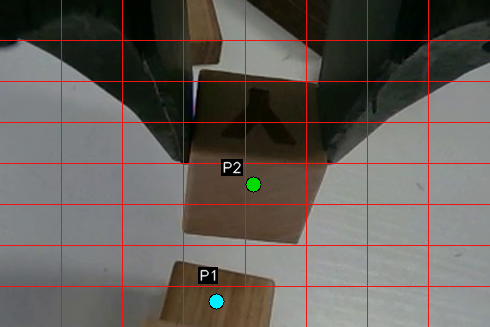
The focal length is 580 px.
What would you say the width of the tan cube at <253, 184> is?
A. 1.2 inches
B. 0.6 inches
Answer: A
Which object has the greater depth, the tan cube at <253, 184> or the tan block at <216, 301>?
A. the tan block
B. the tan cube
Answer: A
